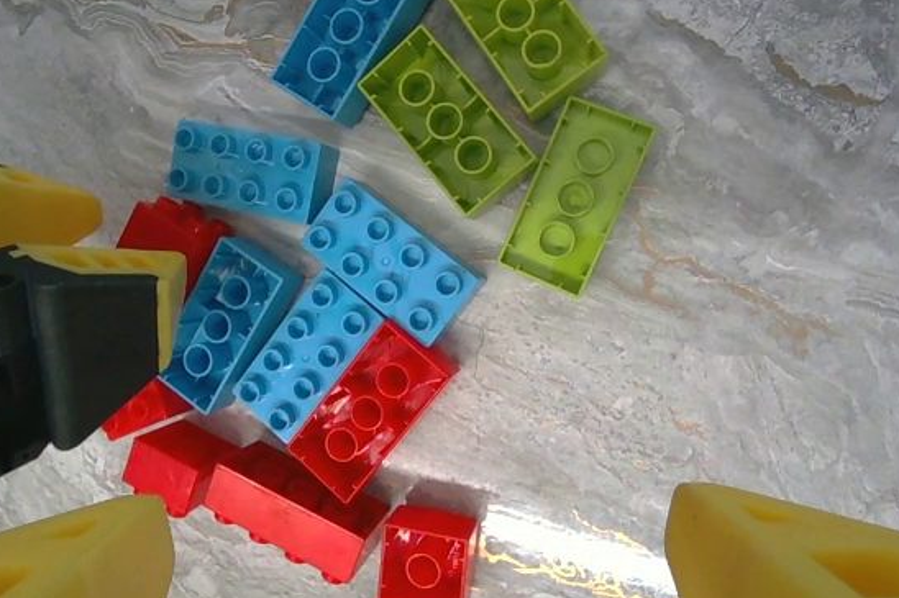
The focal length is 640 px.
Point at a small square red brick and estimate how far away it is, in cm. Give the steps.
Position in the image: (425, 564)
Endpoints: (380, 553), (471, 570)
Size in the image = √((471 - 380)² + (570 - 553)²) = 93 px
True size ≈ 3.3 cm
Depth = focal length · true size / size in the image = 640 · 3.3 / 93 = 22.7 cm
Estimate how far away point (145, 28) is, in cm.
28.1
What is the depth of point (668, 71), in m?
0.23
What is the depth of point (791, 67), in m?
0.21
